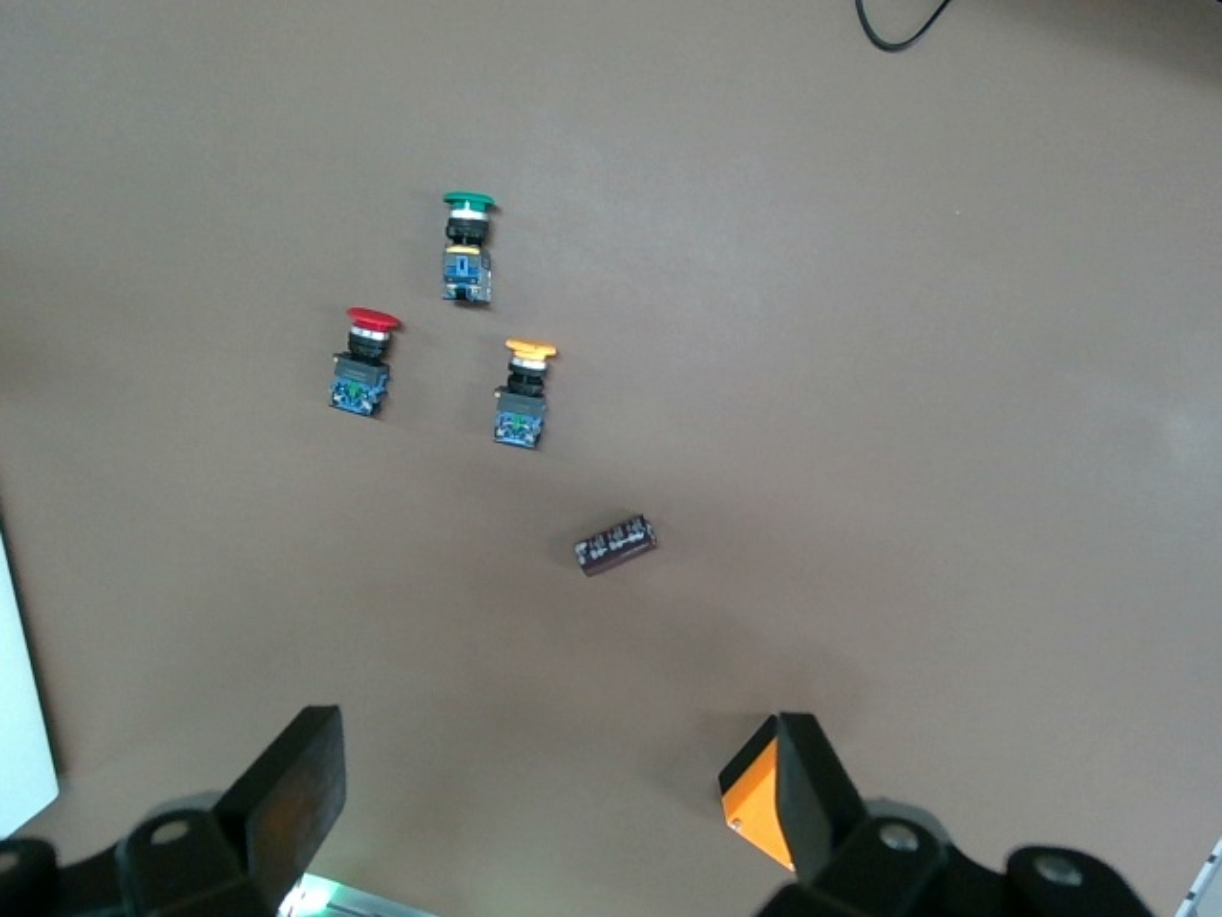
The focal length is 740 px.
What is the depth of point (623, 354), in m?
0.579
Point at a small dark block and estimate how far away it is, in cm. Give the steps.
Position in the image: (613, 545)
Edges: (580, 561), (651, 529)
Apparent size = sqrt((651 - 580)^2 + (561 - 529)^2) = 78 px
Real size: about 6.2 cm
Distance from the camera = focal length * real size / apparent size = 740 * 6.2 / 78 = 58.8 cm
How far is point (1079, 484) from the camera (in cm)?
58.8
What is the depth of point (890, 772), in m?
0.633
